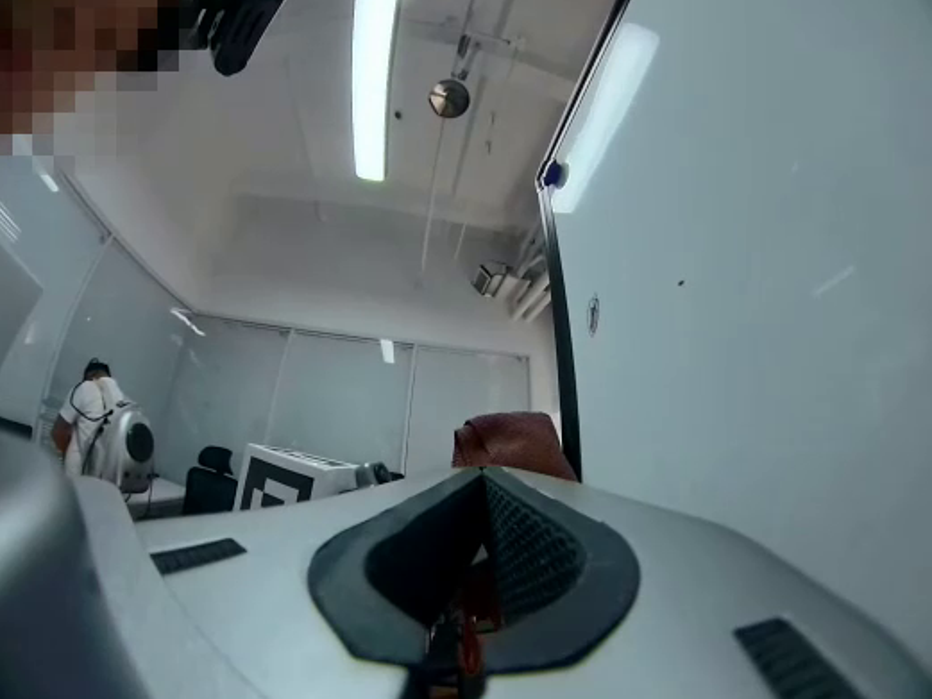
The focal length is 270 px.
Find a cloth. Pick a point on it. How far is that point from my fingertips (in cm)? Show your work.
Where the fingertips would meet: at (465, 461), depth ~ 10.7 cm
Cloth: at (517, 440), depth ~ 17.2 cm
Forward = object depth - fingertip depth = 17.2 - 10.7 = 6.5 cm
Right of the fingertips ~ 3.1 cm
Down from the fingertips ~ 1.8 cm
Distance = sqrt(forward**2 + right**2 + down**2) = sqrt(6.5**2 + 3.1**2 + 1.8**2) = 7.4 cm
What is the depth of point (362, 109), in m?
1.09
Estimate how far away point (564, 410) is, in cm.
19.4
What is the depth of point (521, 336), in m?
2.93
